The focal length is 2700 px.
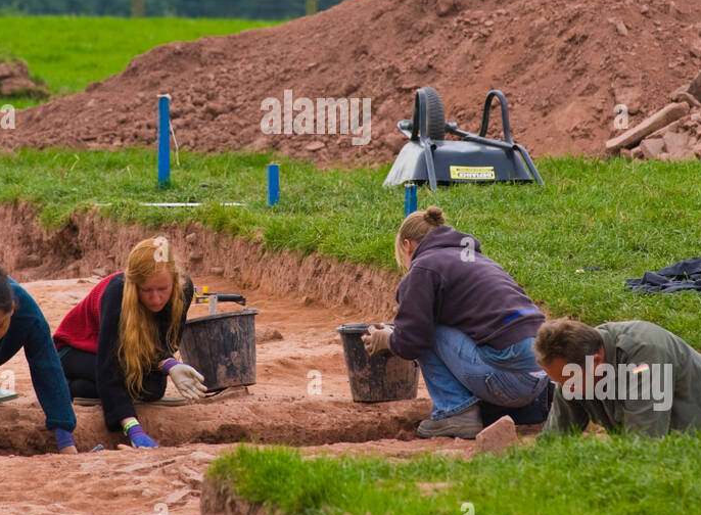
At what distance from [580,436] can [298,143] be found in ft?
72.9

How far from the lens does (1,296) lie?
13477 millimetres

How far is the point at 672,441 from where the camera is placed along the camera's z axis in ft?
39.0

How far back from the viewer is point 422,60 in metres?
36.1

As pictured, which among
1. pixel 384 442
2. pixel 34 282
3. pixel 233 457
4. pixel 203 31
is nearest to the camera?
pixel 233 457

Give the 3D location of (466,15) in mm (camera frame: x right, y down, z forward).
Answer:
(1617, -3367, 37588)

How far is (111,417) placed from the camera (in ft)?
50.9

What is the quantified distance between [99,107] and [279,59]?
2.83 metres

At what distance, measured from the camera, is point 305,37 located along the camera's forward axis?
4050cm

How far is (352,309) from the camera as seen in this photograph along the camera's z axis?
22608mm

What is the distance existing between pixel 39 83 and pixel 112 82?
273 inches

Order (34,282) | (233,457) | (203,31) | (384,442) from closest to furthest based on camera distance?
(233,457) < (384,442) < (34,282) < (203,31)

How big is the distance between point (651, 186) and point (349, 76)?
1183cm

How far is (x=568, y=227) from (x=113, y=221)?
595 cm

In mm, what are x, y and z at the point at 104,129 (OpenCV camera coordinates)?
(-3373, -1759, 37015)

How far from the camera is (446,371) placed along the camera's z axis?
50.6ft

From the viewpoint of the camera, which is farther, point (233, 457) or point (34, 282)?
point (34, 282)

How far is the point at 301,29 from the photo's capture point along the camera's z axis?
41524 mm

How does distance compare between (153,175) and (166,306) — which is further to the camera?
(153,175)

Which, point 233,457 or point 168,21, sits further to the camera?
point 168,21

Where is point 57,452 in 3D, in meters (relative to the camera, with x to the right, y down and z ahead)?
(-1.67, 1.11, 15.42)

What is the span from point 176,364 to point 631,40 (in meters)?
18.6

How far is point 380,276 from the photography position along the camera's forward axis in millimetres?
22054
